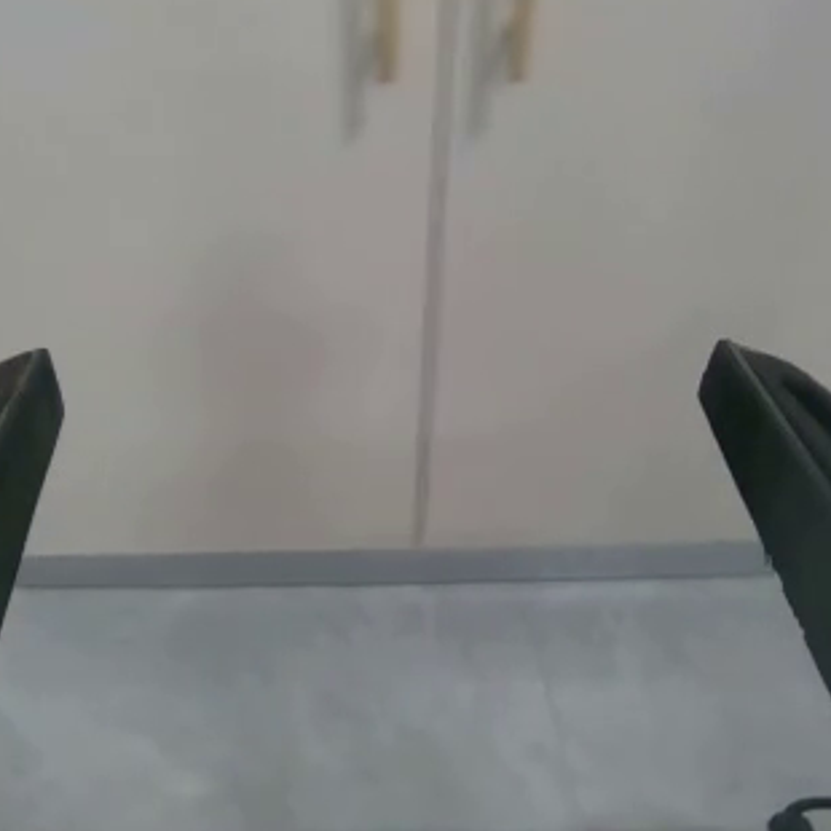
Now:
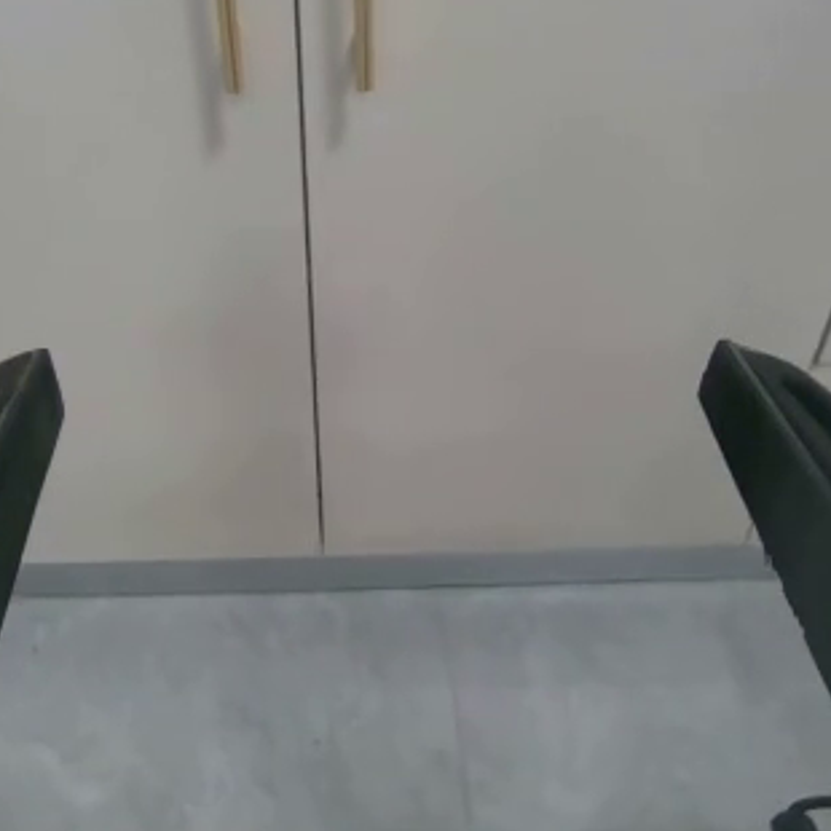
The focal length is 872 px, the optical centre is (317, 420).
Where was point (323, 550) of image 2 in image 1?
[417, 542]
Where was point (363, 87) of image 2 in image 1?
[514, 77]
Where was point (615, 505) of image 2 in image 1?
[714, 500]
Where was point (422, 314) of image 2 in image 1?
[542, 306]
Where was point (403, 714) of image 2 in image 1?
[497, 707]
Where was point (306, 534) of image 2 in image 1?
[399, 526]
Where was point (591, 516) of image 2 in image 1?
[688, 511]
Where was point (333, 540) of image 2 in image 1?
[430, 532]
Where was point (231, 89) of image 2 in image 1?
[381, 77]
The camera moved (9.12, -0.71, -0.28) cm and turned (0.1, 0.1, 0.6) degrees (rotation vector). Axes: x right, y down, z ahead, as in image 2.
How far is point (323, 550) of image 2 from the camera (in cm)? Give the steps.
Match in image 1: (417, 542)
Lens distortion: small
With the camera's turn undone = (417, 542) rotated by (-0.1, -0.1, -0.6) degrees = (417, 542)
Disparity in x = 417 - 323 = 94 px
Pixels from centre = 417 - 317 = 100 px
Depth = (focal length · move right - pixels from centre · move ahead) / disparity = (872 · 9.12 - 100 · (-0.28)) / 94 = (7952.64 - (-28)) / 94 = 7980.64 / 94 = 84.9 cm
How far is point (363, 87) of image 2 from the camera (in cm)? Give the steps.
Match in image 1: (514, 77)
Lens distortion: small
With the camera's turn undone = (514, 77) rotated by (-0.1, -0.1, -0.6) degrees = (509, 77)
Disparity in x = 509 - 363 = 146 px
Pixels from centre = 509 - 317 = 192 px
Depth = (focal length · move right - pixels from centre · move ahead) / disparity = (872 · 9.12 - 192 · (-0.28)) / 146 = (7952.64 - (-53.76)) / 146 = 8006.4 / 146 = 54.8 cm
